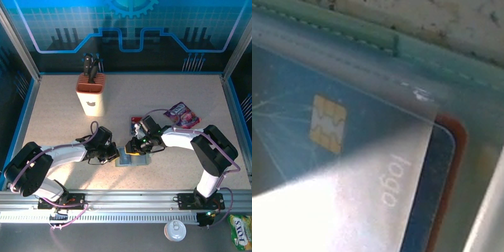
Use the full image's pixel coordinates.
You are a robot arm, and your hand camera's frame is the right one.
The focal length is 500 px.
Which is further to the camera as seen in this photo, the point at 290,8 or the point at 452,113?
the point at 290,8

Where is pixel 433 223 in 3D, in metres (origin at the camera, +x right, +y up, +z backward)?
(0.010, -0.018, -0.094)

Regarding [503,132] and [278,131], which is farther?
[278,131]

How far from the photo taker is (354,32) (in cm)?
9.9

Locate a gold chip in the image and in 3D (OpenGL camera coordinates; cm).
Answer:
[326,123], at (-1.1, 0.1, -10.2)

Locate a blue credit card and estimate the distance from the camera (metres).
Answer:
[276, 151], 0.113 metres

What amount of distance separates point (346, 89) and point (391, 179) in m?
0.019

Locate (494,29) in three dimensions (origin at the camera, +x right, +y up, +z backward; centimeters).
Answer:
(1.9, 1.6, -8.6)

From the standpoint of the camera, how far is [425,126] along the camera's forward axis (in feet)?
0.291

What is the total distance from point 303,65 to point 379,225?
0.036 meters

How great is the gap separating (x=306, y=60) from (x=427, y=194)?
0.036 meters

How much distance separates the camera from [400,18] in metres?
0.095

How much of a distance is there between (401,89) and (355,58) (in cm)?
1.2

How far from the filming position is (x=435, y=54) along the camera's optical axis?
0.300 ft

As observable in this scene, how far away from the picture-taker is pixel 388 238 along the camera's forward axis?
10.1 centimetres

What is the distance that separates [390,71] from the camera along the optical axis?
0.302ft

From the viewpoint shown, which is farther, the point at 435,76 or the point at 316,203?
the point at 316,203

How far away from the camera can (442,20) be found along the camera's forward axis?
0.091 m

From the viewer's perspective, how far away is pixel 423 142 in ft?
0.294
